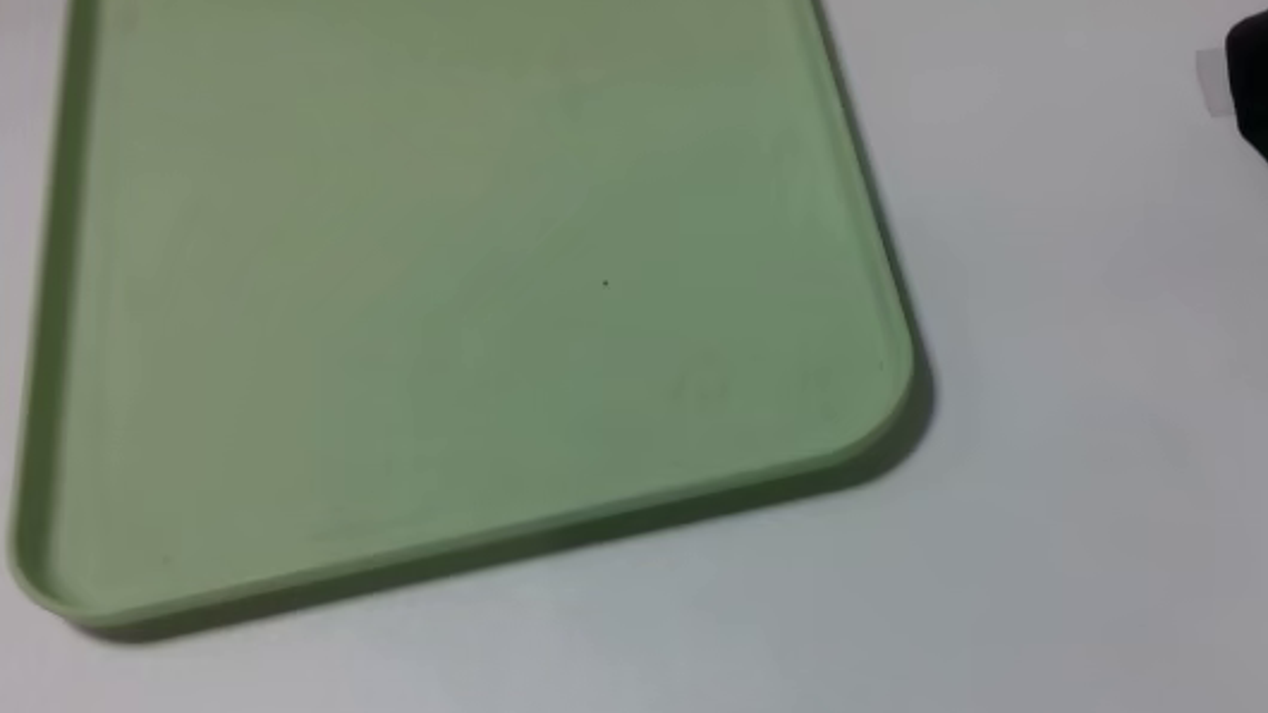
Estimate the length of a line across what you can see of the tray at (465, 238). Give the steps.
Actual size ≈ 26.4 cm
Opposite edges: (46, 253), (884, 253)
Apparent size = 884 - 46 = 838 px
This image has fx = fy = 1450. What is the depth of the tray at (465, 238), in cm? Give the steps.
Depth = focal length × actual size / apparent size = 1450 × 26.4 / 838 = 45.7 cm
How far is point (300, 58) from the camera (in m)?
0.504
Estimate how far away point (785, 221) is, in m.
0.451
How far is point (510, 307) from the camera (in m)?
0.444
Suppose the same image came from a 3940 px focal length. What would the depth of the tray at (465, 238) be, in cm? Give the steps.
Depth = focal length × actual size / apparent size = 3940 × 26.4 / 838 = 124.1 cm
